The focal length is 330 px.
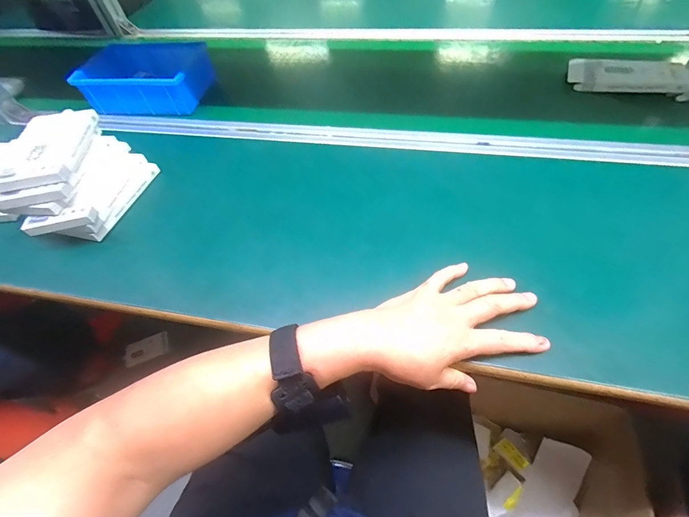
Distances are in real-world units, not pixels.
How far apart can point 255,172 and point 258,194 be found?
0.122 ft

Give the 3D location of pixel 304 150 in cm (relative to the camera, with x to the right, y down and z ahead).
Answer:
(-6.2, -16.8, 51.6)

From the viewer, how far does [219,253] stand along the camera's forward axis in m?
0.570

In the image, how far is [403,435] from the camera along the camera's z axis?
0.454 meters

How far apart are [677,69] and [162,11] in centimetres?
116.5

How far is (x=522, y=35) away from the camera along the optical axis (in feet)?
2.133

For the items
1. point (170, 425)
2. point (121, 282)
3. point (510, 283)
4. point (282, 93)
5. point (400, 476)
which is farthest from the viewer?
point (282, 93)

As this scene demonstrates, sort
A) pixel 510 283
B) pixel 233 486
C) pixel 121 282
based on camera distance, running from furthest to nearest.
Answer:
pixel 121 282 > pixel 233 486 > pixel 510 283

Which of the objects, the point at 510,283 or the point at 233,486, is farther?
the point at 233,486

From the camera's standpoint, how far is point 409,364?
10.60 inches

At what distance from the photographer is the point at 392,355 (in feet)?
0.875

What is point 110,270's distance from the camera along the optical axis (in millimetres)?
495

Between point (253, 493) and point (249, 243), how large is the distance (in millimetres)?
382

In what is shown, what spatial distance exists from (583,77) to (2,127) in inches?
39.39

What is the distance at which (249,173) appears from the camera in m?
0.526

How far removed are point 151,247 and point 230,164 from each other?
173 mm

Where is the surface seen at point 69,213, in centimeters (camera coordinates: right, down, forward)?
(-32.4, -5.3, 39.0)

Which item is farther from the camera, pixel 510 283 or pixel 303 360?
pixel 510 283

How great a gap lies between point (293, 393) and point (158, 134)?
1.609ft

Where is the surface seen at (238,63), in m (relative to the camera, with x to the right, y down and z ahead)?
(-0.197, -0.364, 0.618)

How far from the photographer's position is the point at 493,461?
2.689 feet

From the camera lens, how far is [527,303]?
31.4 centimetres

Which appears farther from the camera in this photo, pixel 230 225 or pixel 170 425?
pixel 230 225
